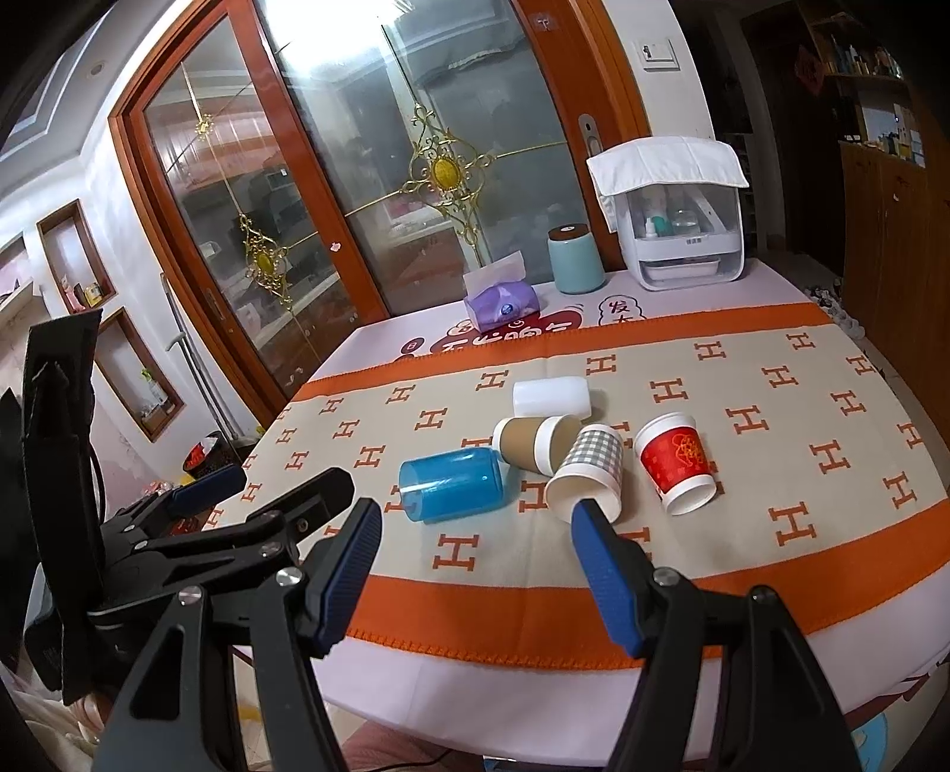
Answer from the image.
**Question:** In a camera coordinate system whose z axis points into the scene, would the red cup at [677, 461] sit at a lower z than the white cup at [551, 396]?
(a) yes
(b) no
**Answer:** (a) yes

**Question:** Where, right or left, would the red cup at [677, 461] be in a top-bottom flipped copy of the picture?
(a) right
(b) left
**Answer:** (a) right

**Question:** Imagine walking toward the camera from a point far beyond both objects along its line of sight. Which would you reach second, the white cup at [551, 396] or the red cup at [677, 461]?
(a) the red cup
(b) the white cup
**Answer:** (a) the red cup

